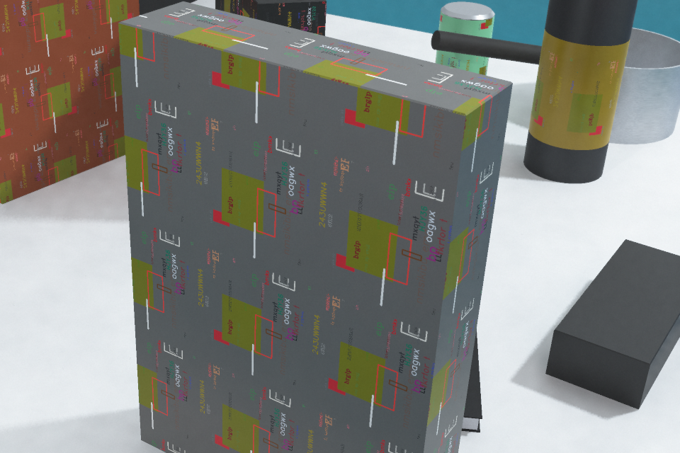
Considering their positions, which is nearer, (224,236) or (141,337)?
(224,236)

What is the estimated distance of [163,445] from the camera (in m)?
0.655

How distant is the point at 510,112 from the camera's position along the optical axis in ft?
4.055

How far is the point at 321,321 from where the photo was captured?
0.533 m

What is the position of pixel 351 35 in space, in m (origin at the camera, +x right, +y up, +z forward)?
(0.018, 0.288, 1.477)

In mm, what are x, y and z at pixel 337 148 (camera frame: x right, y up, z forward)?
(-1, 38, 482)

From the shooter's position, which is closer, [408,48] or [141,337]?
[141,337]

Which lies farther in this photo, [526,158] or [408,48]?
[408,48]

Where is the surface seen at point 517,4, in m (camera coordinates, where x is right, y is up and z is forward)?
(0.756, 0.946, 4.175)

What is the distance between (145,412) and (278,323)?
0.154 metres

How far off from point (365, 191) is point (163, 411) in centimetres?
24.5

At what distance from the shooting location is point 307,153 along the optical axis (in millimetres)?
493

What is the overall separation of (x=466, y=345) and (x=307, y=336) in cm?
8.8

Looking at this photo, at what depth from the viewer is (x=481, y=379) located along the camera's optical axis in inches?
29.45

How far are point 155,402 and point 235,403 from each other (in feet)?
0.234

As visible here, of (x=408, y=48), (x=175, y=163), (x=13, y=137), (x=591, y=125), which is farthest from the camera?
(x=408, y=48)

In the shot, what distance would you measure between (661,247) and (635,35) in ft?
1.373

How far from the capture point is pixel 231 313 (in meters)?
0.569

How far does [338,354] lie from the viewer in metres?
0.536

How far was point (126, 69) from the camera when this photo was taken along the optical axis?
537 millimetres

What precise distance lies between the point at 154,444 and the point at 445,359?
0.244 m

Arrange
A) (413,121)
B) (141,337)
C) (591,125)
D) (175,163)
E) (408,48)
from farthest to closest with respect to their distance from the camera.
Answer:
(408,48) > (591,125) > (141,337) > (175,163) > (413,121)

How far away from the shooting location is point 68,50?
95.3cm
